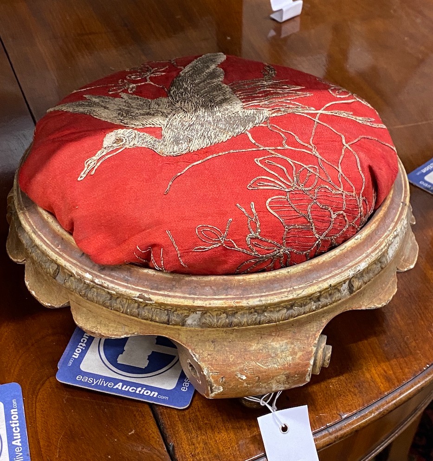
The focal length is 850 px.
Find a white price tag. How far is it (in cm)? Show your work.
Location: (288, 435)
Edges: (268, 414), (312, 460)
Size in pixels = √((312 − 268)² + (460 − 414)²) = 64 px
True size ≈ 4.4 cm
Depth = focal length × true size ÷ size in pixels = 850 × 4.4 ÷ 64 = 58.4 cm
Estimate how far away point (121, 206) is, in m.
0.53
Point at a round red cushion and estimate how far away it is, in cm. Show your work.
Location: (211, 165)
Edges: (22, 167), (395, 165)
Size in pixels = √((395 − 22)² + (167 − 165)²) = 373 px
True size ≈ 24.5 cm
Depth = focal length × true size ÷ size in pixels = 850 × 24.5 ÷ 373 = 55.8 cm
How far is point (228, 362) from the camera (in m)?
0.55
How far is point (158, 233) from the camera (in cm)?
52.9
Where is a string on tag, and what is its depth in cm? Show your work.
Location: (271, 406)
Edges: (261, 395), (288, 431)
Size in pixels = √((288 − 261)² + (431 − 395)²) = 45 px
True size ≈ 3.1 cm
Depth = focal length × true size ÷ size in pixels = 850 × 3.1 ÷ 45 = 58.6 cm
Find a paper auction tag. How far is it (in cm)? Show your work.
Location: (126, 368)
Edges: (62, 354), (189, 381)
Size in pixels = √((189 − 62)² + (381 − 354)²) = 130 px
True size ≈ 9.5 cm
Depth = focal length × true size ÷ size in pixels = 850 × 9.5 ÷ 130 = 62.1 cm
